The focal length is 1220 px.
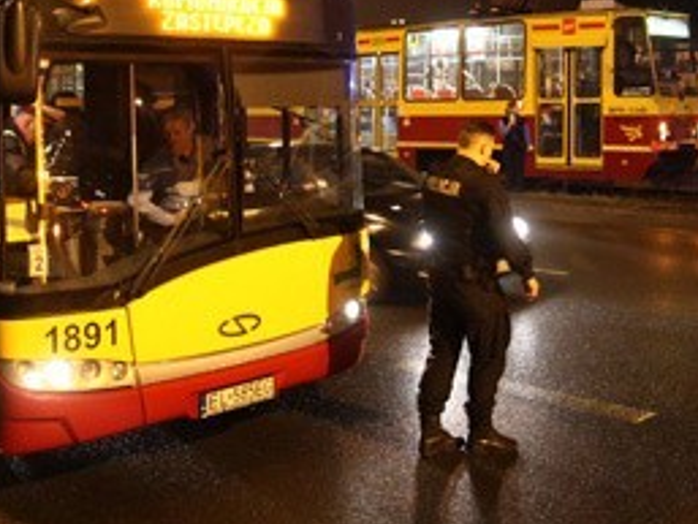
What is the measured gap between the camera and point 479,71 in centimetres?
2313

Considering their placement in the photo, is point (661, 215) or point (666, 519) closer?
point (666, 519)

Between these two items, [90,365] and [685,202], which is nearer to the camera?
[90,365]

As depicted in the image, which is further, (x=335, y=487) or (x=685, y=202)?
(x=685, y=202)

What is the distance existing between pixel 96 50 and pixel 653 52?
16945 millimetres

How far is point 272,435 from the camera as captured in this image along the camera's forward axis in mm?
7453

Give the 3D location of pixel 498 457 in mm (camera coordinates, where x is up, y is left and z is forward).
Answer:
(-1085, -834, 6830)

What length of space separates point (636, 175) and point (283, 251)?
15.7 metres

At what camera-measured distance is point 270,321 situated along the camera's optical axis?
6.73 meters

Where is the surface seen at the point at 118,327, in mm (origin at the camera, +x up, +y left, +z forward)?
(-319, 1143, 6053)

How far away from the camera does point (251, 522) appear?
236 inches

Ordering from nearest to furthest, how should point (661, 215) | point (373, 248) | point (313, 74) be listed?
point (313, 74)
point (373, 248)
point (661, 215)

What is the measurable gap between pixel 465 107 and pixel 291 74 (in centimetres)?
1672

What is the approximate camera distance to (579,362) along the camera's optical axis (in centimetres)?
912

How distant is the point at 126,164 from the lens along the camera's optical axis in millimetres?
6596

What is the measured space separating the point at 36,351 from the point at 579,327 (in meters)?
5.73

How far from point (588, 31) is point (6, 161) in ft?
56.4

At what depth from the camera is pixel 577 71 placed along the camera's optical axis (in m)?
21.9

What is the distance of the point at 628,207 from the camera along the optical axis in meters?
20.6

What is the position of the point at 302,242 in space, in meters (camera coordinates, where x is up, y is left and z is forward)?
(0.11, 0.26, 6.89)

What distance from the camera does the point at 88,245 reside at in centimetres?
647

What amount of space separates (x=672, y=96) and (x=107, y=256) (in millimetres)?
16951

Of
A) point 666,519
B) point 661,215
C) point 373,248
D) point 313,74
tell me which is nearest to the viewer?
point 666,519
